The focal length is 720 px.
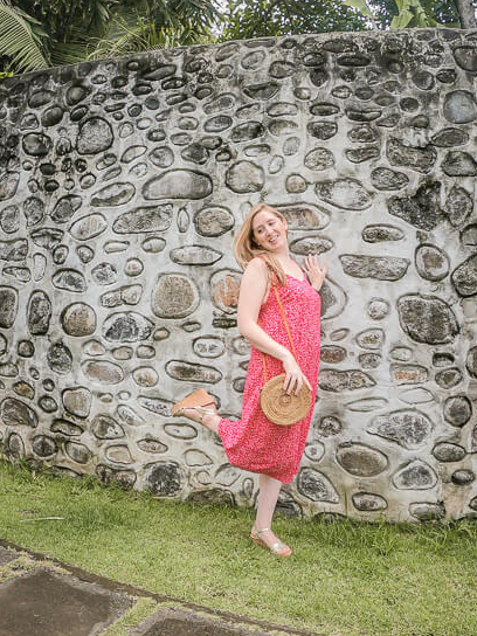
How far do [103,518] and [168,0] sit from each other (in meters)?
5.81

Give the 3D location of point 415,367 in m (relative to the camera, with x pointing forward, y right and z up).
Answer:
(3.61, 0.89, -0.25)

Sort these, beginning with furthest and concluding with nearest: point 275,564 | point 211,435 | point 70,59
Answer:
1. point 70,59
2. point 211,435
3. point 275,564

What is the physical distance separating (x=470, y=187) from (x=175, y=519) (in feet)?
7.45

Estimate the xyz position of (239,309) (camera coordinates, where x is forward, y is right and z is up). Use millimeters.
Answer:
(3218, 4, 41)

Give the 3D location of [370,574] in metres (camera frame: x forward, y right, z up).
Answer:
(3.21, 0.57, -1.11)

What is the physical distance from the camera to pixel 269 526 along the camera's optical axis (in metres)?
3.52

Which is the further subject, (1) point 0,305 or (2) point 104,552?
(1) point 0,305

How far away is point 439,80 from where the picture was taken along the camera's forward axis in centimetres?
361

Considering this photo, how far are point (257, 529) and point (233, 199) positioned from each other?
1.68 meters

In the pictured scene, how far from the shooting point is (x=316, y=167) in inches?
146

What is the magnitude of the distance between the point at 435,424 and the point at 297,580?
1039 millimetres

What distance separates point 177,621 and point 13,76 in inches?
136

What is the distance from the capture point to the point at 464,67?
3605 mm

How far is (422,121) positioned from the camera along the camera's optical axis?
11.9 ft

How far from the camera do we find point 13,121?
4582 mm

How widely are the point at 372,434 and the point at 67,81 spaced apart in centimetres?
273

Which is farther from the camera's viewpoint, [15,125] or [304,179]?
[15,125]

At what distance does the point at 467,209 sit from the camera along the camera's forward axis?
3.60m

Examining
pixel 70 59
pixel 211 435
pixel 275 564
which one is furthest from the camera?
pixel 70 59

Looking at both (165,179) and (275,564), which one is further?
(165,179)

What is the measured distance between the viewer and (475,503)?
3.64 meters

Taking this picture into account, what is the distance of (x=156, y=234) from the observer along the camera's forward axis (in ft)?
13.2
